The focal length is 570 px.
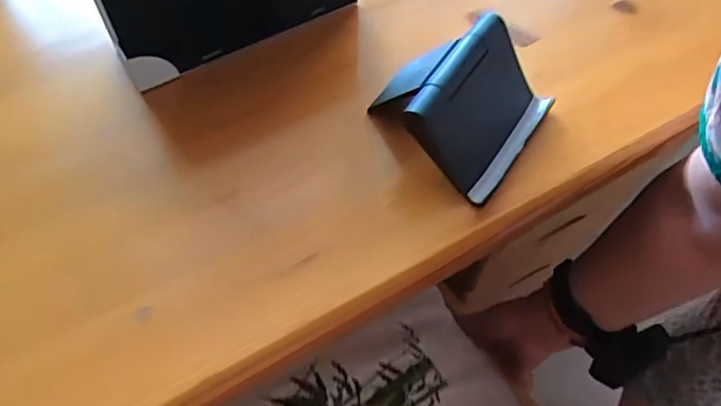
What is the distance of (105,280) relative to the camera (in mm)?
312

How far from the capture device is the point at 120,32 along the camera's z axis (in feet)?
1.12

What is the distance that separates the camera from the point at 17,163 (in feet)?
1.14

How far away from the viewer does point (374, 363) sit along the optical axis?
504 mm

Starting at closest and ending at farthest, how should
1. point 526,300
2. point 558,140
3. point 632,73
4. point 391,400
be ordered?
point 558,140 → point 632,73 → point 391,400 → point 526,300

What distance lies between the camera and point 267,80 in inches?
15.46

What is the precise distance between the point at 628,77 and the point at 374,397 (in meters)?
0.33

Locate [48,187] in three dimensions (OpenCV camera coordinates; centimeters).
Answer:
(-19.0, -1.0, 34.0)

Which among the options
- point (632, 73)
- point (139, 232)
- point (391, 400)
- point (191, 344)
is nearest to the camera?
point (191, 344)

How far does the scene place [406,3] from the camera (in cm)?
43.4

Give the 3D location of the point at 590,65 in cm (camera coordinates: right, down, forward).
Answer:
(16.7, -10.0, 41.4)

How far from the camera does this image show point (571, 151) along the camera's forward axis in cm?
36.5

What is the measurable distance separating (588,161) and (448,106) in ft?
0.34

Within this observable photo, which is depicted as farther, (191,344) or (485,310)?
(485,310)

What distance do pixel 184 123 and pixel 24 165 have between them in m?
0.10

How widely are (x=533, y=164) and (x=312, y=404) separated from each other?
0.28 m

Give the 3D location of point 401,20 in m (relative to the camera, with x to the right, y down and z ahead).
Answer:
(0.032, -0.142, 0.441)

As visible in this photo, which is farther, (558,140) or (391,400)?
(391,400)

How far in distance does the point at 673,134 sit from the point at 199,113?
32.4 cm

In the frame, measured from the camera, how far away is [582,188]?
37.0 centimetres

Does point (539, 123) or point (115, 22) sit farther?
point (539, 123)

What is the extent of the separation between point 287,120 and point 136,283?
0.472 feet

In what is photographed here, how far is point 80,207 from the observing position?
1.100ft
